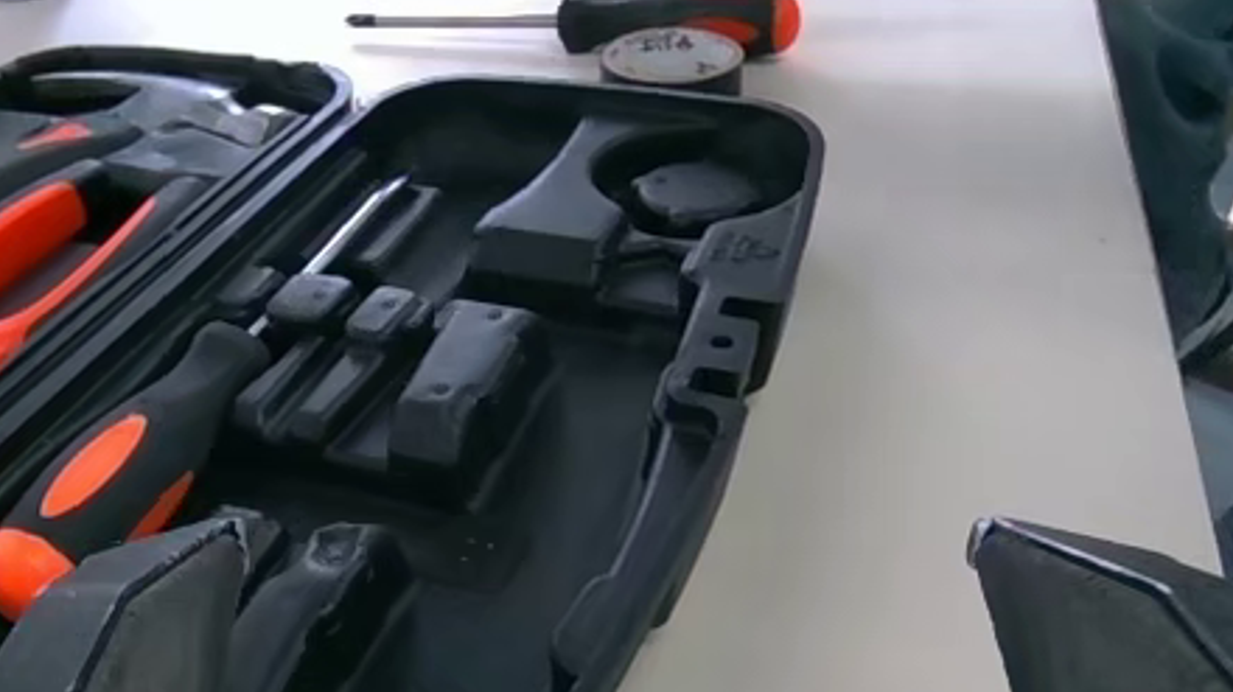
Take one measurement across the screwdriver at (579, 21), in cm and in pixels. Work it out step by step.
Actual size ≈ 16.9 cm
Opposite edges: (348, 21), (800, 21)
Size in pixels = 800 − 348 = 452 px
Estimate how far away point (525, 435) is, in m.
0.23
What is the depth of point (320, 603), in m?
0.19
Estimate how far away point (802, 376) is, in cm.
24.6
